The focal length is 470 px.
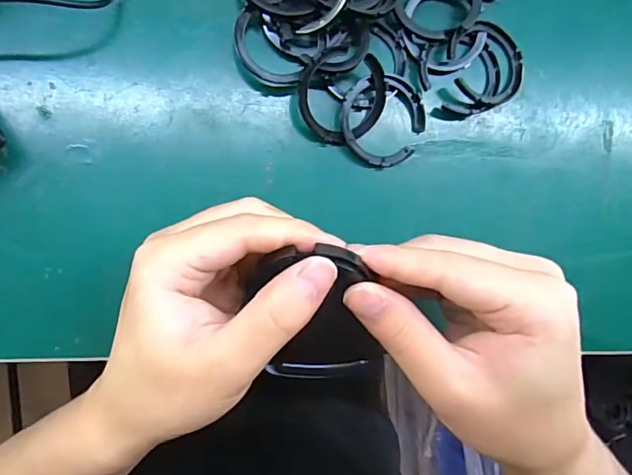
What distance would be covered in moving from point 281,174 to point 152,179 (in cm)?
7.1

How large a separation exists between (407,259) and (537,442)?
3.40 inches

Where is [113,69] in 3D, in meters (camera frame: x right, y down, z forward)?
(-0.111, -0.091, 0.245)

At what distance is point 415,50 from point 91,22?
0.182m

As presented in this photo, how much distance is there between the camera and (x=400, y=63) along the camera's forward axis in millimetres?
277

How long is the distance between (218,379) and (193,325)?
2.3 cm

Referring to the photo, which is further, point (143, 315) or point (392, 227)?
point (392, 227)

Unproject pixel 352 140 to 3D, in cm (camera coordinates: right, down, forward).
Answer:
(2.0, -5.5, 26.7)

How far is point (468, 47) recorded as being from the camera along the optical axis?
11.16 inches

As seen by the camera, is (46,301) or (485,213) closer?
(46,301)

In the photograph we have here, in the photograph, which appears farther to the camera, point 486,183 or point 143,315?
point 486,183

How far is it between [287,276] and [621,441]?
0.764 meters

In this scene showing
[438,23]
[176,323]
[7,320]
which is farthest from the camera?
[438,23]

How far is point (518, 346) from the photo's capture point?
187mm

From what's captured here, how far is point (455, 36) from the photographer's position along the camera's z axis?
10.78 inches

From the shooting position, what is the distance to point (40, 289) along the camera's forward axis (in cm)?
23.6

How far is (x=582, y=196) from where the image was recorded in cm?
30.1

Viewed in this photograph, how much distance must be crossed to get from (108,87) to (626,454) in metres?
0.845

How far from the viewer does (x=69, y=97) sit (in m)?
0.240

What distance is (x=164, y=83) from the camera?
250mm

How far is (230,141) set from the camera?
257 millimetres

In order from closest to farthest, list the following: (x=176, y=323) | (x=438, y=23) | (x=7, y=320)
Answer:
1. (x=176, y=323)
2. (x=7, y=320)
3. (x=438, y=23)

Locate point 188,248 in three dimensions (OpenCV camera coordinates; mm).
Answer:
(-50, 4, 181)
